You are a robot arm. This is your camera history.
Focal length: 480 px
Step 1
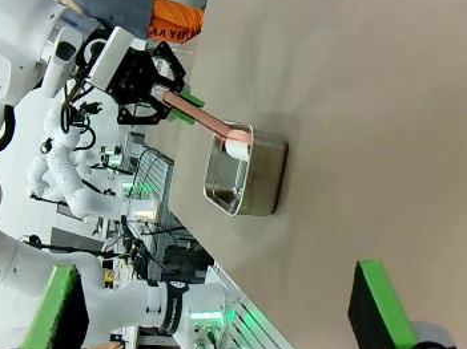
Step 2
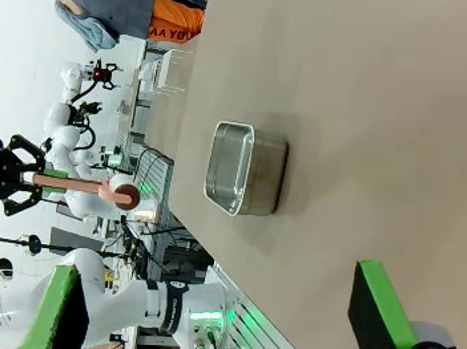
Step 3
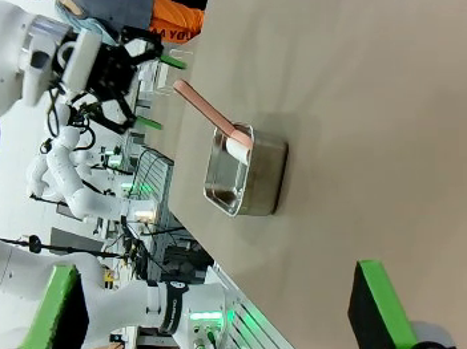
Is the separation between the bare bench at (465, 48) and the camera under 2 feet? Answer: yes
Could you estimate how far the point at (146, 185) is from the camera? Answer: Looks like 8.5 feet.
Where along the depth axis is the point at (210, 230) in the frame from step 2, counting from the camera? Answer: About 3.0 feet.
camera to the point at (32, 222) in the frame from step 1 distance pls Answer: That's 13.6 feet.
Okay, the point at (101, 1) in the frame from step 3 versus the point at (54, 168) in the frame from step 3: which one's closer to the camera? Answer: The point at (54, 168) in the frame from step 3.
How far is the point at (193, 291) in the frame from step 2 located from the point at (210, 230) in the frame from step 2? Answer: They're about 1.0 feet apart.
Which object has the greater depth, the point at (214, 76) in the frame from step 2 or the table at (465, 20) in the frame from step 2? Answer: I'd go with the point at (214, 76) in the frame from step 2.
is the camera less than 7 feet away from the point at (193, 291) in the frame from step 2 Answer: yes
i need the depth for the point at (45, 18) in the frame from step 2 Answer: Looks like 13.2 feet.
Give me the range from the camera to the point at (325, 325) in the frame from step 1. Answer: That's 1.6 feet.
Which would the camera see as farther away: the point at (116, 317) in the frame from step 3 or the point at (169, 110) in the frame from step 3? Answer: It's the point at (169, 110) in the frame from step 3.
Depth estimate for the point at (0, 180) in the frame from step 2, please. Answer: I'd say 2.3 feet.
